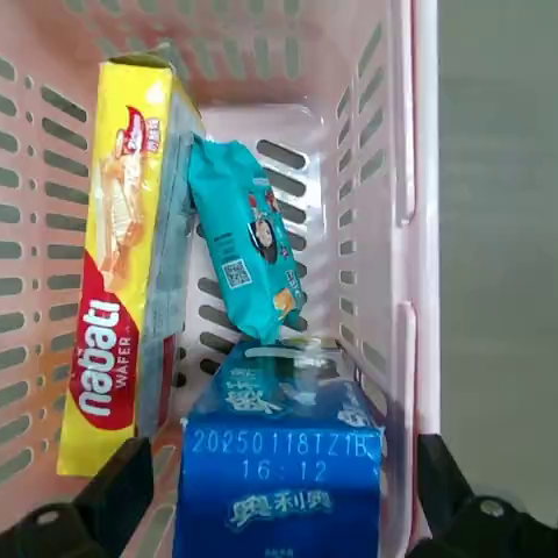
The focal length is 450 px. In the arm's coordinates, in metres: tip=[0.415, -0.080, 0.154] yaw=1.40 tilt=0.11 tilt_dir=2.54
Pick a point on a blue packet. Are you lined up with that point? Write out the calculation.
Blue packet: at (279, 459)
Spot straight below the gripper: (288, 438)
Gap right in the image ~ -0.002 m
Gap up in the image ~ 0.004 m
Image right, in the arm's axes = (cos(yaw), sin(yaw)) = (cos(1.40), sin(1.40)) = (0.170, 0.985)
Image up, in the arm's axes = (-sin(yaw), cos(yaw)) = (-0.985, 0.170)
Move = gap right * image right + gap up * image up = -0.002 * (0.170, 0.985) + 0.004 * (-0.985, 0.170) = (-0.004, -0.001) m
Goal = tip + move = (0.415, -0.080) + (-0.004, -0.001) = (0.411, -0.081) m
Distance to move = sqrt((-0.004)**2 + (-0.001)**2) = 0.004 m
Lined up (within 0.02 m)? 0.004 < 0.02, so yes
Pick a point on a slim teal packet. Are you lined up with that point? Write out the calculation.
Slim teal packet: at (248, 249)
Spot straight below the gripper: (288, 438)
Gap right in the image ~ -0.023 m
Gap up in the image ~ 0.071 m
Image right, in the arm's axes = (cos(yaw), sin(yaw)) = (cos(1.40), sin(1.40)) = (0.170, 0.985)
Image up, in the arm's axes = (-sin(yaw), cos(yaw)) = (-0.985, 0.170)
Move = gap right * image right + gap up * image up = -0.023 * (0.170, 0.985) + 0.071 * (-0.985, 0.170) = (-0.074, -0.011) m
Goal = tip + move = (0.415, -0.080) + (-0.074, -0.011) = (0.341, -0.091) m
Distance to move = sqrt((-0.074)**2 + (-0.011)**2) = 0.075 m
Lined up (within 0.02 m)? 0.075 >= 0.02, so no
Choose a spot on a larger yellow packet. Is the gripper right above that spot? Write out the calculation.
Larger yellow packet: at (120, 257)
Spot straight below the gripper: (288, 438)
Gap right in the image ~ -0.076 m
Gap up in the image ~ 0.065 m
Image right, in the arm's axes = (cos(yaw), sin(yaw)) = (cos(1.40), sin(1.40)) = (0.170, 0.985)
Image up, in the arm's axes = (-sin(yaw), cos(yaw)) = (-0.985, 0.170)
Move = gap right * image right + gap up * image up = -0.076 * (0.170, 0.985) + 0.065 * (-0.985, 0.170) = (-0.077, -0.064) m
Goal = tip + move = (0.415, -0.080) + (-0.077, -0.064) = (0.338, -0.144) m
Distance to move = sqrt((-0.077)**2 + (-0.064)**2) = 0.100 m
Lined up (within 0.02 m)? 0.100 >= 0.02, so no
